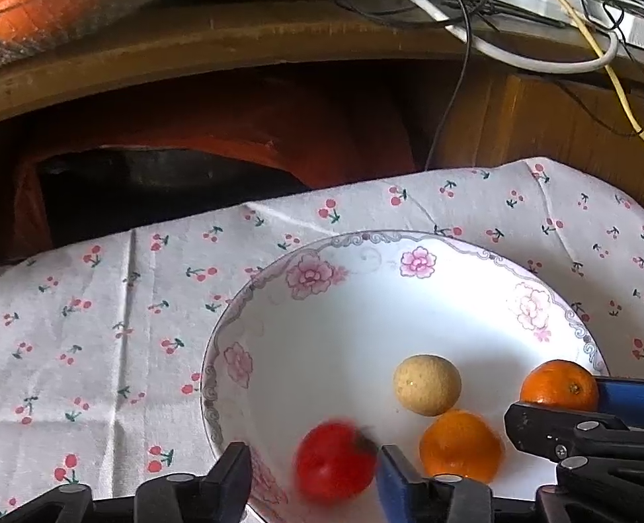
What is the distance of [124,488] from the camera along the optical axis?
0.615 ft

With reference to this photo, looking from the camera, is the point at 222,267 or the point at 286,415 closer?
the point at 286,415

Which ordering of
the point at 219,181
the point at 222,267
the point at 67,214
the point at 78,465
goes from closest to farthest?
the point at 78,465, the point at 222,267, the point at 67,214, the point at 219,181

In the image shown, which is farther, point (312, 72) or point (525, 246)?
point (312, 72)

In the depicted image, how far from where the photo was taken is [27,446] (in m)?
0.197

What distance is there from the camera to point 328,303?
0.839ft

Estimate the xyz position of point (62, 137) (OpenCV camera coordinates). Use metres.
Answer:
(-0.200, -0.104, 0.341)

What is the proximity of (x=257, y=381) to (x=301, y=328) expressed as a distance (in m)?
0.039

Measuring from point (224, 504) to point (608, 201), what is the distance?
35.5 cm

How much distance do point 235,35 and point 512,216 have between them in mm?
214

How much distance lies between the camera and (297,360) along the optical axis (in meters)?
0.232

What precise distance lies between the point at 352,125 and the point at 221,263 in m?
0.231

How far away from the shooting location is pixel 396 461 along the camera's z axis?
0.397 ft

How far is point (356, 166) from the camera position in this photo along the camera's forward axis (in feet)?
1.337

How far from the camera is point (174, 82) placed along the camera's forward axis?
391 mm

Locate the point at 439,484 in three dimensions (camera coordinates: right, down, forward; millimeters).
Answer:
(27, 50, 101)

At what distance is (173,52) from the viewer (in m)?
0.246
